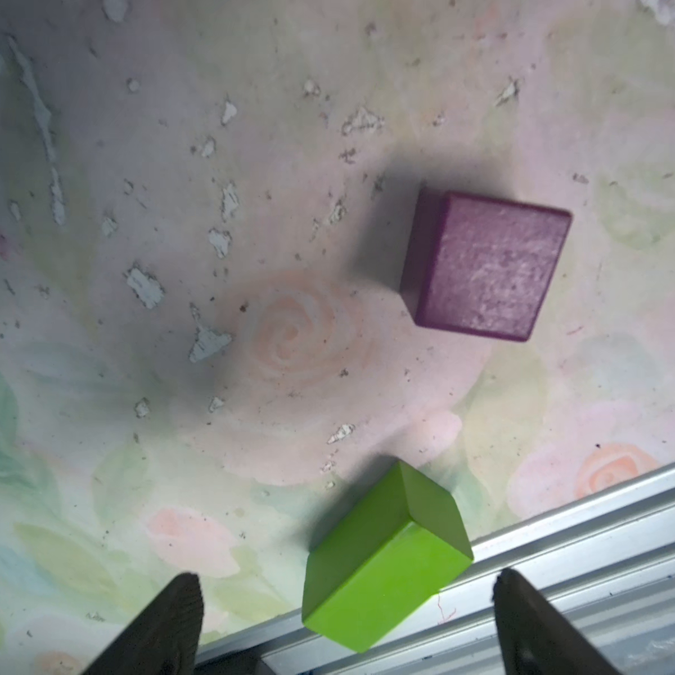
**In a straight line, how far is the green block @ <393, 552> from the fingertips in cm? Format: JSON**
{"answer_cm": 2.9}

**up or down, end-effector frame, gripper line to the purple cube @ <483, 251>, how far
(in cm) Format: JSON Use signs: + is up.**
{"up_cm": 6.9}

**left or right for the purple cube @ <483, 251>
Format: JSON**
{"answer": "right"}

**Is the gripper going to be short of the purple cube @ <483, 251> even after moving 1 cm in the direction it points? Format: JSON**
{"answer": true}

